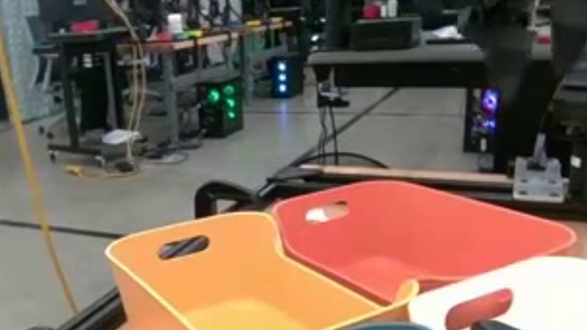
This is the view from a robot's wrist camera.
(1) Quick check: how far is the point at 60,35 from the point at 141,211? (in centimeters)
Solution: about 142 centimeters
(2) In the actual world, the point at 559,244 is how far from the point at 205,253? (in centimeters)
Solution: about 26 centimeters
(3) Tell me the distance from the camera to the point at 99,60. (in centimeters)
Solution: about 392 centimeters
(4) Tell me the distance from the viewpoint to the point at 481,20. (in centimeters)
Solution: about 60 centimeters
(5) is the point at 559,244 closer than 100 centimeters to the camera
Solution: yes
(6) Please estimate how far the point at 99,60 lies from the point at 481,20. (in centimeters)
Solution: about 364 centimeters
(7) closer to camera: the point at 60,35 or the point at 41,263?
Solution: the point at 41,263
